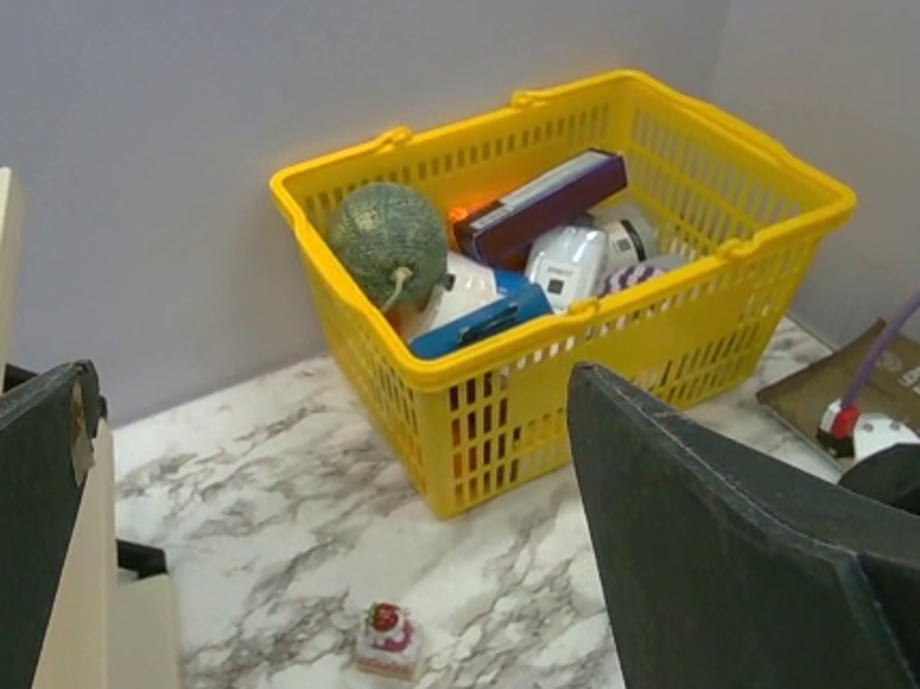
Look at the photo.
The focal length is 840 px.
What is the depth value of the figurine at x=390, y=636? About 64.1 centimetres
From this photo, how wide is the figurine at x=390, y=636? About 4.9 centimetres
